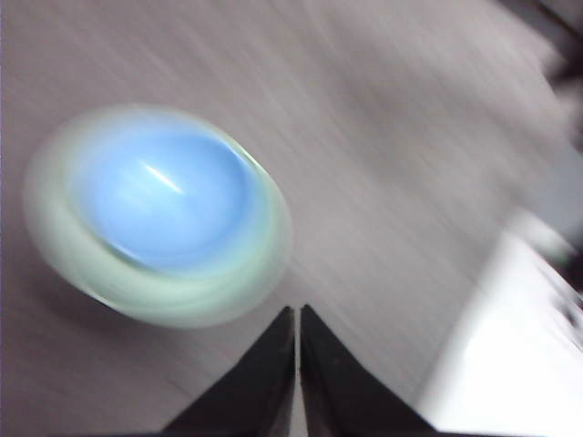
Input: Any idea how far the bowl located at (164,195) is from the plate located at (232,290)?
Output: About 0.101 metres.
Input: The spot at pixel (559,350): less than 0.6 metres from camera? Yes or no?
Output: Yes.
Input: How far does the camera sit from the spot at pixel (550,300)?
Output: About 0.463 metres.
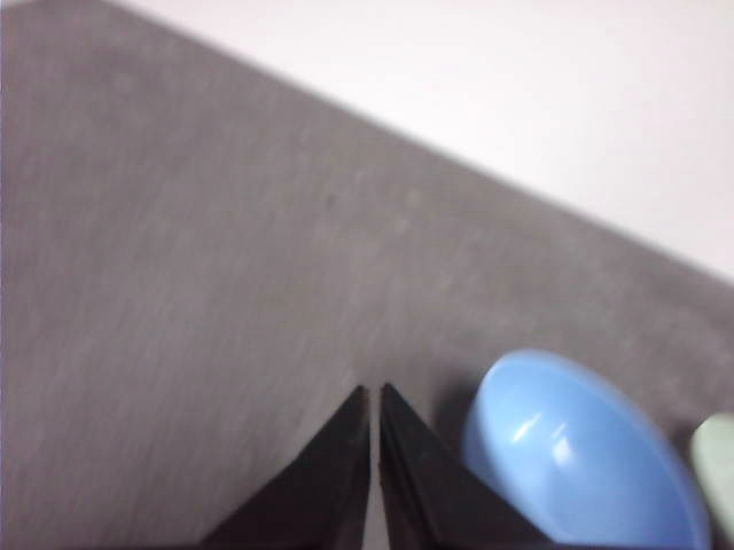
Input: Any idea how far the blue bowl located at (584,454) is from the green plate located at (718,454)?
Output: About 0.180 metres.
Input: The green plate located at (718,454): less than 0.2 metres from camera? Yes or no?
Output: No.
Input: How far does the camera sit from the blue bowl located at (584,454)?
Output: About 0.337 metres.
